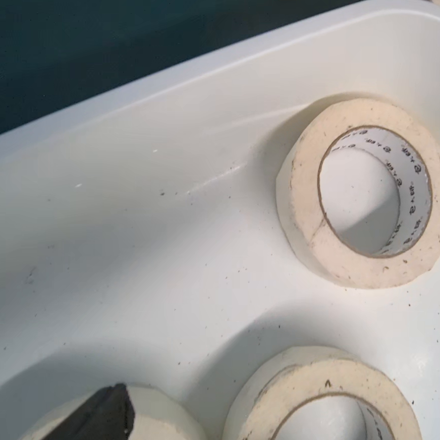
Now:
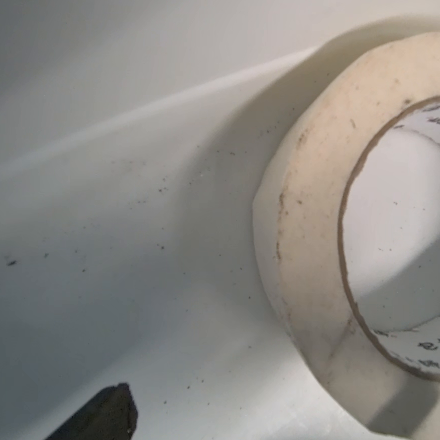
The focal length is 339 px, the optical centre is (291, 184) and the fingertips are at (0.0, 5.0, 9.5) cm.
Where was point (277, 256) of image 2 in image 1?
[290, 186]
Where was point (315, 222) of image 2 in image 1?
[307, 174]
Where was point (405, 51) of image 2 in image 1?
[348, 105]
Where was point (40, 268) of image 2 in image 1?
[174, 197]
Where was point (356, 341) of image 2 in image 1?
[325, 230]
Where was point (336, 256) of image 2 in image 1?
[316, 189]
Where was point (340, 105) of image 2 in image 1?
[319, 126]
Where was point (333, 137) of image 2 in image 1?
[315, 139]
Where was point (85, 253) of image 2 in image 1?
[193, 195]
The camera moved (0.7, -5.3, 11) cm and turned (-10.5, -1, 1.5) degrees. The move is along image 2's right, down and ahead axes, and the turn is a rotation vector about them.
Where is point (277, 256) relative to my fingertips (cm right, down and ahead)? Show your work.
In image 1: (290, 186)
Lens distortion: small
With the camera's turn undone = (290, 186) rotated by (10.5, 1, -1.5) degrees = (295, 123)
Parallax in y = 123 − 256 = -133 px
Pixels from centre = 123 − 184 = -61 px
Depth = (focal length × move down − pixels from centre × move ahead) / parallax = (339 × (-5.3) − (-61) × 11) / (-133) = (-1796.7 − (-671)) / (-133) = -1125.7 / (-133) = 8.5 cm
Right of the camera = (x − centre x) × depth / focal length = (277 − 291) × 8.5 / 339 = -0.4 cm
Down from the camera = (y − centre y) × depth / focal length = (256 − 184) × 8.5 / 339 = 1.8 cm
From the fingertips = (right, down, depth) − fingertips = (-0.4, 1.8, 8.5) − (0.0, 5.0, 9.5) = (-0.4, -3.2, -1.0) cm
Between the fingers? no
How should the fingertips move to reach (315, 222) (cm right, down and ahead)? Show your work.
In image 1: (307, 174)
Lens distortion: small
With the camera's turn undone = (307, 174) rotated by (10.5, 1, -1.5) degrees = (312, 110)
Parallax in y = 110 − 222 = -112 px
Pixels from centre = 110 − 184 = -74 px
Depth = (focal length × move down − pixels from centre × move ahead) / parallax = (339 × (-5.3) − (-74) × 11) / (-112) = (-1796.7 − (-814)) / (-112) = -982.7 / (-112) = 8.8 cm
Right of the camera = (x − centre x) × depth / focal length = (315 − 291) × 8.8 / 339 = 0.6 cm
Down from the camera = (y − centre y) × depth / focal length = (222 − 184) × 8.8 / 339 = 1.0 cm
From the fingertips = (right, down, depth) − fingertips = (0.6, 1.0, 8.8) − (0.0, 5.0, 9.5) = (0.6, -4.0, -0.7) cm
Between the fingers? no
